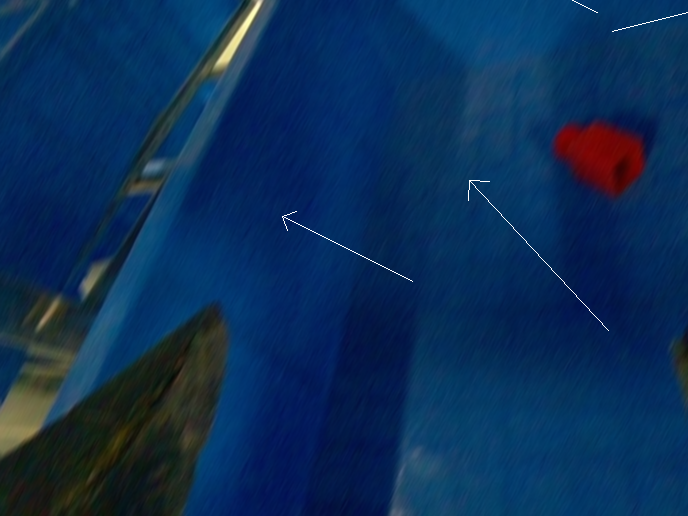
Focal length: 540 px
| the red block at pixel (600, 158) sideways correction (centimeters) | right: 12 |
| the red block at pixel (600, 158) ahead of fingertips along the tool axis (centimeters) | 25 |
